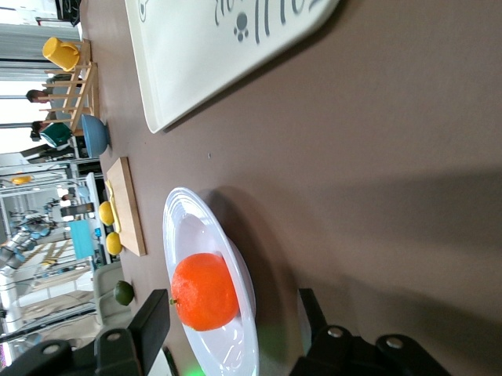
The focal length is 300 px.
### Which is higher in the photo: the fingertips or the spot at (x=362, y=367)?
In the photo, the fingertips appear higher than the spot at (x=362, y=367).

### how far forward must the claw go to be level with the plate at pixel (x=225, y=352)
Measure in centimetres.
13 centimetres.

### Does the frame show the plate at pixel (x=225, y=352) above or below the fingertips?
The plate at pixel (x=225, y=352) appears below the fingertips in the frame.

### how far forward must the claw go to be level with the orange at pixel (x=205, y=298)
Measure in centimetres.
9 centimetres.

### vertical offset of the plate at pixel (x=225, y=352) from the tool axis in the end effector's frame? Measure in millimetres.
It's 125 millimetres down in the gripper's frame.

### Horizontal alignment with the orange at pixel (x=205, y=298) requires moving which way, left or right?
Easy: left.

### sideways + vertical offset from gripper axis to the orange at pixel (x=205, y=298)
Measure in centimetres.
It's 3 centimetres left and 5 centimetres down.

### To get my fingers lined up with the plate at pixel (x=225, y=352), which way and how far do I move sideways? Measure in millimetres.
About 16 millimetres left.

